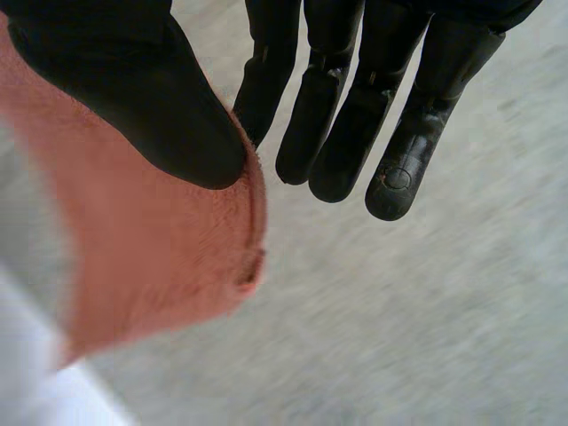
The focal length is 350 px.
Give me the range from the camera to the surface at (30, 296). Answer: 426 mm
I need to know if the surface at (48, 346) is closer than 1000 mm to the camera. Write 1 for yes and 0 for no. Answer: 1
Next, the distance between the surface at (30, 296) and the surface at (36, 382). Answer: 109 mm
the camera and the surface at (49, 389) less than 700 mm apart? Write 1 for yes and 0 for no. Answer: 1
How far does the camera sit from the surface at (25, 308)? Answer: 410 mm
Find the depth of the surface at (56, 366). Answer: 397 mm
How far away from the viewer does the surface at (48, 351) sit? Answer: 398 mm
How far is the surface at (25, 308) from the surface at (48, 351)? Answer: 60 mm
